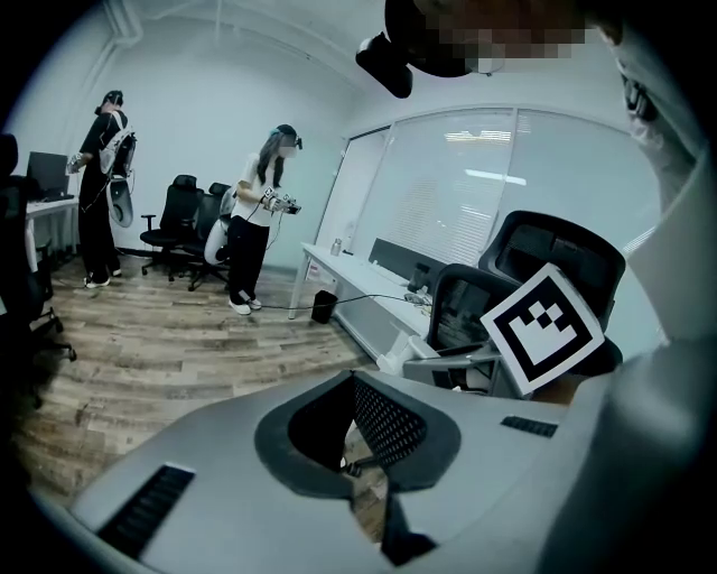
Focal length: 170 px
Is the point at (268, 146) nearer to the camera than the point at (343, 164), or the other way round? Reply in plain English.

Of the point at (343, 164) and the point at (268, 146), the shallower in depth is the point at (268, 146).

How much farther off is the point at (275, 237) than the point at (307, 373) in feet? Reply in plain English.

How much farther the point at (275, 237) is than the point at (307, 373) from the camera: 4.0 ft.

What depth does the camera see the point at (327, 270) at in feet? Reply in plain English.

Looking through the camera, the point at (327, 270) is about 3.6 ft away.

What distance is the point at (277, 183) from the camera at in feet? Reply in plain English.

From the lens, the point at (277, 183) is about 3.9 ft away.

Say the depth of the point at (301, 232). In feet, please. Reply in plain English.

The point at (301, 232) has a depth from the camera of 8.2 ft.

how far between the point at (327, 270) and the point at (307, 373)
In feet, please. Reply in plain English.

A straight line from the point at (327, 270) to the point at (307, 373) would be 2.5 ft long.

